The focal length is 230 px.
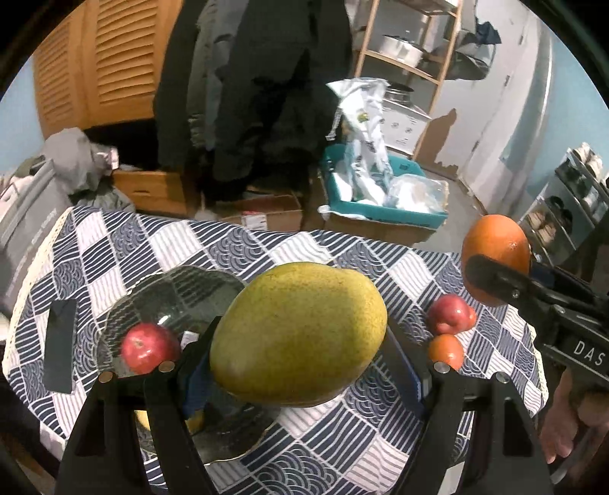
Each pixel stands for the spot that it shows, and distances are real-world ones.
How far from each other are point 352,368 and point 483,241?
110 millimetres

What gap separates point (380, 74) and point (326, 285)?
1049 mm

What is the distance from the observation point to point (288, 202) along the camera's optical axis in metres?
0.779

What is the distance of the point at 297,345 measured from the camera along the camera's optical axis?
0.244ft

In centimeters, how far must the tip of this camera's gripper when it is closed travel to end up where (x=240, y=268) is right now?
22.8

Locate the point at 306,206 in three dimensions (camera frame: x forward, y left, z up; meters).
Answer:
(0.728, -0.013, 0.158)

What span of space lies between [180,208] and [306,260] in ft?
2.152

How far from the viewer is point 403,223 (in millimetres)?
576

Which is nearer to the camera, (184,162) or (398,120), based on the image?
(184,162)

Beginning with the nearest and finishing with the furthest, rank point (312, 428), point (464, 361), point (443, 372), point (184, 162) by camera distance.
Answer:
1. point (443, 372)
2. point (312, 428)
3. point (464, 361)
4. point (184, 162)

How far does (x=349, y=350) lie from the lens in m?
0.080

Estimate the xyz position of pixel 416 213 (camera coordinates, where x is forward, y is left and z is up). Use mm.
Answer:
(551, -295, 113)

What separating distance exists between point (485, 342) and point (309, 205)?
60.4 cm

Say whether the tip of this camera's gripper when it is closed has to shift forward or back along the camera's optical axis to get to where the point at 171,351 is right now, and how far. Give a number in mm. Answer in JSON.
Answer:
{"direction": "forward", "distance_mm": 94}

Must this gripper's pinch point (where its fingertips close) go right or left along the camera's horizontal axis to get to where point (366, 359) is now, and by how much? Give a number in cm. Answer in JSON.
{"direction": "right", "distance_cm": 2.6}

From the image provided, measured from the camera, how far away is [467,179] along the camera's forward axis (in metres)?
1.537

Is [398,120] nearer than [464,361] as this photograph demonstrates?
No

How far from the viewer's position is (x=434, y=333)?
33.6 centimetres

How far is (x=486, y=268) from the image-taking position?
0.103 m

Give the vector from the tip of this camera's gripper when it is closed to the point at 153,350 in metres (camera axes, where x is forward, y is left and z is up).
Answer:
(0.077, 0.167, -0.071)

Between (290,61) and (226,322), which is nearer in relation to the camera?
(226,322)

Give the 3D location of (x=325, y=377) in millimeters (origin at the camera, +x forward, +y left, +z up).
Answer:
(75, -8, -43)

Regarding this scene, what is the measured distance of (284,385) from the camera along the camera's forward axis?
72 mm

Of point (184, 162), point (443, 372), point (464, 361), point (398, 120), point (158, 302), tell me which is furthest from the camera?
point (398, 120)

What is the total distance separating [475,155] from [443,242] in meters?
1.036

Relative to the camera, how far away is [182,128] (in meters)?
0.464

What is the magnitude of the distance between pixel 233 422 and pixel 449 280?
1.489 ft
